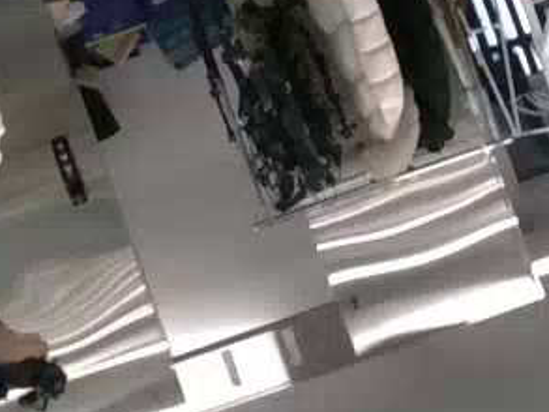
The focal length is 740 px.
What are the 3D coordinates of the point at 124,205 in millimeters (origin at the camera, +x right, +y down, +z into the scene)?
(-1006, -9, 4873)

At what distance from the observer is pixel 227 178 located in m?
4.723

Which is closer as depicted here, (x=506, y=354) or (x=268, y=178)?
(x=268, y=178)

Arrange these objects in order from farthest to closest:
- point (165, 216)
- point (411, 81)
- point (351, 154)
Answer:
point (165, 216) > point (351, 154) > point (411, 81)

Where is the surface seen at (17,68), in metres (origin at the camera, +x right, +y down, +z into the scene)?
(-1.320, -0.709, 3.649)

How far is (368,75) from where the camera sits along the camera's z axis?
123.46 inches

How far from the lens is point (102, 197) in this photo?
3.807 meters

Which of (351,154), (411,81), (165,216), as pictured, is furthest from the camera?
(165,216)

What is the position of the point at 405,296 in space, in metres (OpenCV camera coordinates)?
(0.662, 0.460, 3.894)

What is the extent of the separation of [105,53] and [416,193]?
2.023 meters

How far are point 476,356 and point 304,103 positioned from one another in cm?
180.5

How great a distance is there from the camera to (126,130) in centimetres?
482.5

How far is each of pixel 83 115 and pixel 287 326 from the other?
1529 millimetres

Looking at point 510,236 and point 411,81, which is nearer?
point 411,81

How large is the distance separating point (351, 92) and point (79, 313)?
5.870 feet

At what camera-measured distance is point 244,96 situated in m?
3.203

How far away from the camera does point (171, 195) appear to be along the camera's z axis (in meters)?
4.806

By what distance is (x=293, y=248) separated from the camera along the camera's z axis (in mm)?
4684

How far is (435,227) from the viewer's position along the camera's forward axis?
3.826 meters

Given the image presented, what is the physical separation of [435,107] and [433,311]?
1.199 m

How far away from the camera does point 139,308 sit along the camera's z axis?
3866 mm

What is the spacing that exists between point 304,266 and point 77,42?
6.419 ft
